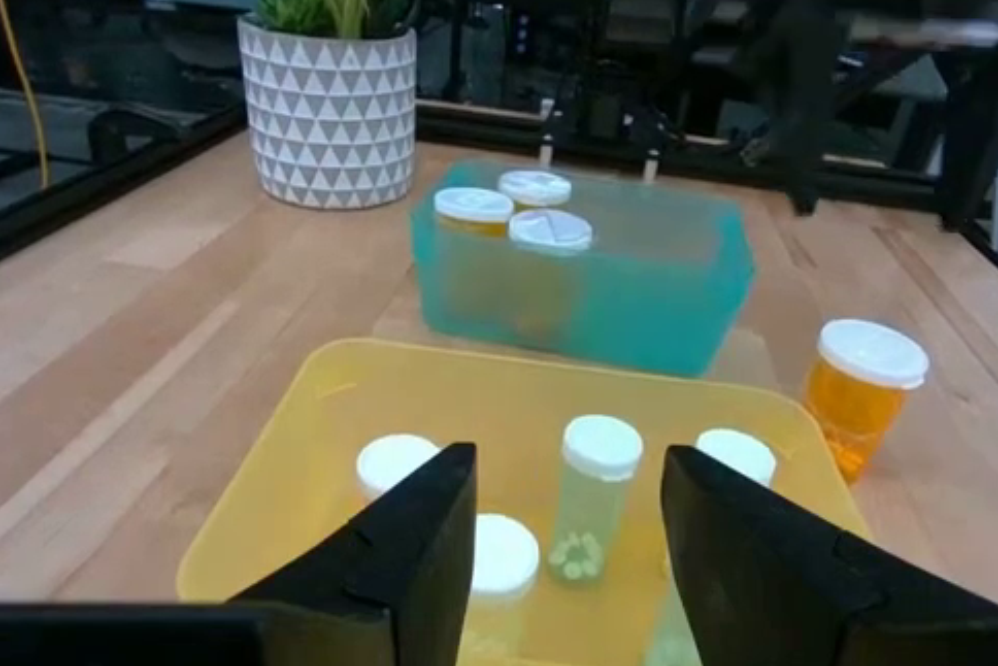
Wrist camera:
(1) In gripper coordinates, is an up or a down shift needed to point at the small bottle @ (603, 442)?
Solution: It's down in the gripper's frame.
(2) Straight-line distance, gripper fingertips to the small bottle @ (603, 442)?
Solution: My estimate: 119mm.
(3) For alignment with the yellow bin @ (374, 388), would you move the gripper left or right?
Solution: Confirmed: left.
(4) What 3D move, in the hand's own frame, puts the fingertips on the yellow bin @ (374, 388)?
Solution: Go 64mm to the left, 43mm down and 147mm forward.
